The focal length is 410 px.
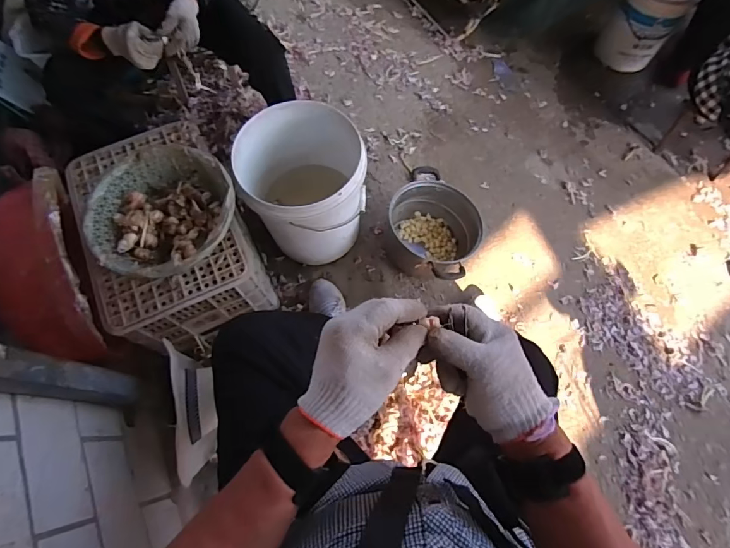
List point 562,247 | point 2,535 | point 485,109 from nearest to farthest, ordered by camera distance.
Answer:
point 2,535 < point 562,247 < point 485,109

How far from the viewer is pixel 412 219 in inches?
58.37

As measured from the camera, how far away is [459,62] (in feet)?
7.07

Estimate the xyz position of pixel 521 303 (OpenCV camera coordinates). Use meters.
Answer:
(0.543, 0.102, 1.424)

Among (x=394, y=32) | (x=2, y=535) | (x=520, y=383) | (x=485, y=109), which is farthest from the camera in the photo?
(x=394, y=32)

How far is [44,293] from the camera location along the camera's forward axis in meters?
0.98

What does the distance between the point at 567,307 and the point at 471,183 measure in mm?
600

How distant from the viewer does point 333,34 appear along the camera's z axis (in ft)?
6.78

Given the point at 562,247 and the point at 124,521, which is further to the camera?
the point at 562,247

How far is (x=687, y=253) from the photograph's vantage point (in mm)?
1746

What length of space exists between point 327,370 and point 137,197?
945mm

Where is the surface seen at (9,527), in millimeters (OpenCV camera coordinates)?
(-512, 365, 593)

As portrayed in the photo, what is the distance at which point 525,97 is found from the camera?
209.4cm

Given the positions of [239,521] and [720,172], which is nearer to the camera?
[239,521]

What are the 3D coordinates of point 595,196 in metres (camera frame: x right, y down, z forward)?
(1.012, -0.342, 1.804)

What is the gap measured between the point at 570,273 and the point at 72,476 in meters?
1.57

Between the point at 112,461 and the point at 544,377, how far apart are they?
35.54 inches

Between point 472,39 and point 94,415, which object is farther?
point 472,39

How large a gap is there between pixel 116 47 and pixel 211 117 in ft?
1.73

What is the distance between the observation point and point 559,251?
158.5 centimetres

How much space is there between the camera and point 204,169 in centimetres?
105.9

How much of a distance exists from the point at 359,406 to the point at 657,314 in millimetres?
1599

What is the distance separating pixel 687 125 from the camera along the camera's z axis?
6.947 feet
